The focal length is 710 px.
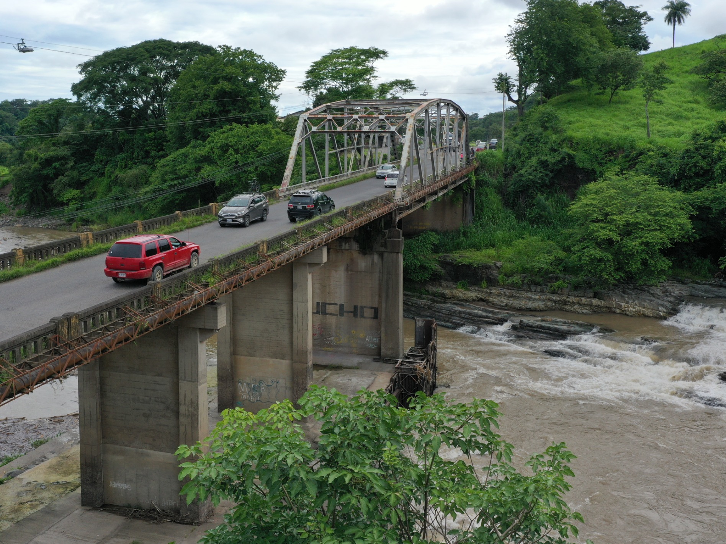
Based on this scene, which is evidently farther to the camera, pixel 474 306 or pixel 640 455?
pixel 474 306

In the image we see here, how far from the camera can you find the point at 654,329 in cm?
4422

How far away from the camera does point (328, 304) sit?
41.8m

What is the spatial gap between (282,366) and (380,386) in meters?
6.24

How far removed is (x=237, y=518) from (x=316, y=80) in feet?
226

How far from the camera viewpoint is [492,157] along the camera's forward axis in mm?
68736

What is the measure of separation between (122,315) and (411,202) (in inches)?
1088

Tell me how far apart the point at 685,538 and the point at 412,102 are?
121 ft

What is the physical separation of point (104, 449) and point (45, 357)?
8.25 meters

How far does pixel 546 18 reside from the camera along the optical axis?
73.7 m

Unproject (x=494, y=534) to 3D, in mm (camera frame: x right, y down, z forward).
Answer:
(1666, 3332, 9060)

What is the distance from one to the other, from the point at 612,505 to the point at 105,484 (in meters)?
15.9

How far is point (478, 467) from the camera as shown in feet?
81.0

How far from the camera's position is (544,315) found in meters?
48.6

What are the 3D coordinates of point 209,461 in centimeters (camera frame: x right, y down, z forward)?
(-199, 247, 909)

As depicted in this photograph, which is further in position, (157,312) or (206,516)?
(206,516)

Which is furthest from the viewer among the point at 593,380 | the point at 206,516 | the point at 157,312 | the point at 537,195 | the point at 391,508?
the point at 537,195

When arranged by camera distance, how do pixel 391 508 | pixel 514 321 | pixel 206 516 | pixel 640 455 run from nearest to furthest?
1. pixel 391 508
2. pixel 206 516
3. pixel 640 455
4. pixel 514 321

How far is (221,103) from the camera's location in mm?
67632

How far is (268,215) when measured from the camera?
36449 mm

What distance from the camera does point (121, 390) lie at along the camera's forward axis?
2119 centimetres

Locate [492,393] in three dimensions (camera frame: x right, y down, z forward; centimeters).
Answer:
(608, 572, 3365)

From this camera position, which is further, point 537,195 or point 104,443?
point 537,195
